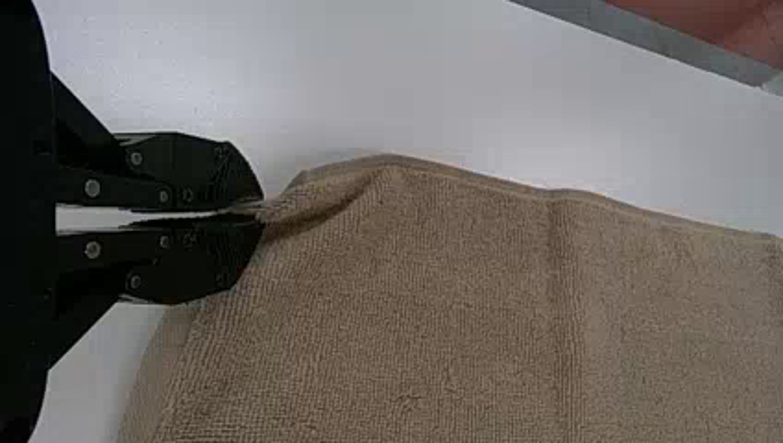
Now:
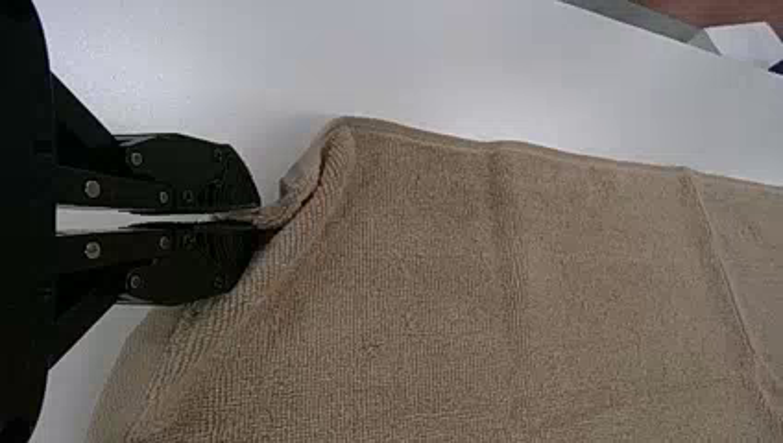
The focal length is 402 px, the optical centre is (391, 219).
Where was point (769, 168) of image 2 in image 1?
out of view
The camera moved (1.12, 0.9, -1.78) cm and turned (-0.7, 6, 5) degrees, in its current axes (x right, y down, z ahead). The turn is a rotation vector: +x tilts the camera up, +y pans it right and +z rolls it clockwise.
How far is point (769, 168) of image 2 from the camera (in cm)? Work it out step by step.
Same point in image 1: out of view, so can't triangulate
Estimated depth ≈ 38.7 cm
